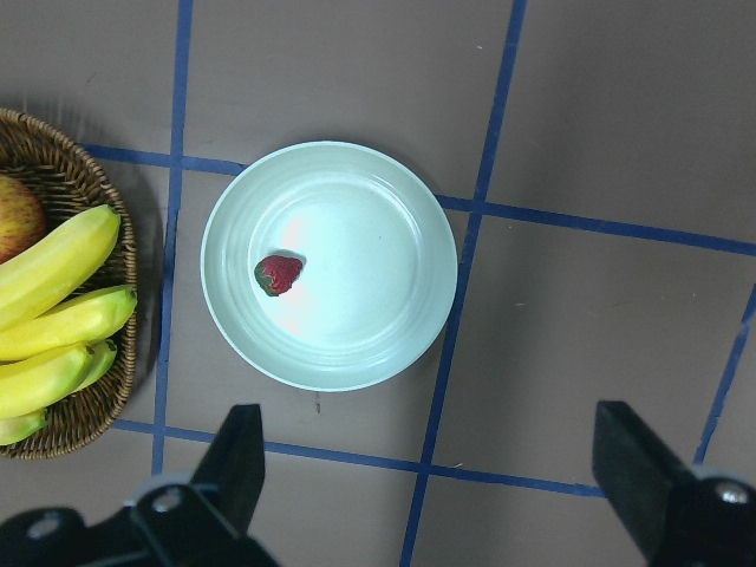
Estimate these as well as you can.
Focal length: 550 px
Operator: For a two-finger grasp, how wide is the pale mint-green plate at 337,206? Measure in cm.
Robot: around 20 centimeters
